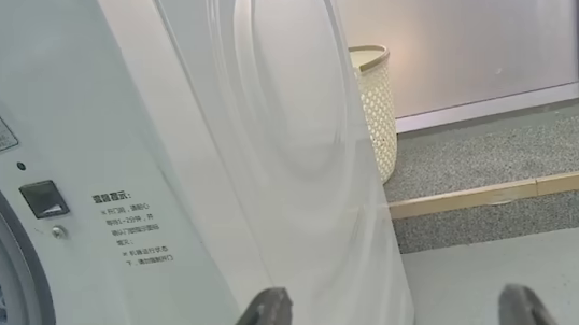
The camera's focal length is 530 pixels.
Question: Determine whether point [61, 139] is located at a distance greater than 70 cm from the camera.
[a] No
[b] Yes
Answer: [a]

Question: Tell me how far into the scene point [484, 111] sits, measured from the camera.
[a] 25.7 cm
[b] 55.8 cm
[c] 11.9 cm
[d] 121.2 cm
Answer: [d]

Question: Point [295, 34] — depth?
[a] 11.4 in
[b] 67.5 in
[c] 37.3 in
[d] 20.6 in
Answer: [d]

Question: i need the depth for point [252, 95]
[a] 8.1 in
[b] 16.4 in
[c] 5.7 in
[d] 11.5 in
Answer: [b]

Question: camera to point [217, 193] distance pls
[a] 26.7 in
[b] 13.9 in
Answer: [b]

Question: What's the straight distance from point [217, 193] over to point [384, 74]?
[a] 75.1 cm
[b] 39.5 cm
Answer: [a]

